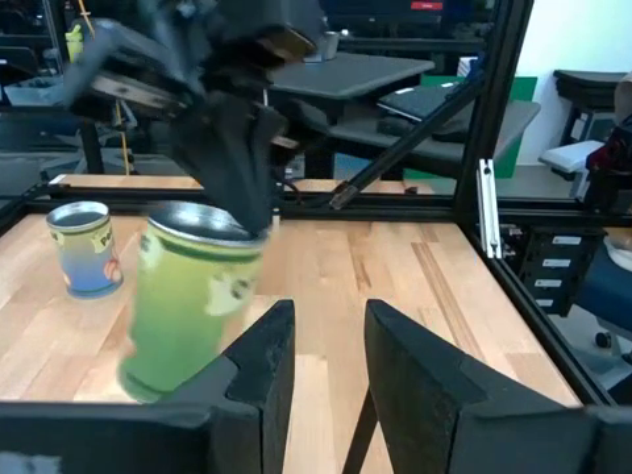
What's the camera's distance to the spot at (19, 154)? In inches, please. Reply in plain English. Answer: The camera is separated from the spot at (19, 154) by 131.5 in.
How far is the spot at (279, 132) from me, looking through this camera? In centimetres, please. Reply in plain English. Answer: In this image, the depth of the spot at (279, 132) is roughly 28.4 cm.
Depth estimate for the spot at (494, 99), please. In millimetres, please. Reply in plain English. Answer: From where the picture was taken, the spot at (494, 99) is about 625 mm away.
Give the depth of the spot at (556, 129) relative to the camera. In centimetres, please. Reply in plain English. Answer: In this image, the depth of the spot at (556, 129) is roughly 344.4 cm.
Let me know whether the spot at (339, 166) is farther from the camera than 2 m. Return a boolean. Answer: False
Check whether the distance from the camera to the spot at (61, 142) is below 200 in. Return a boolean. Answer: True
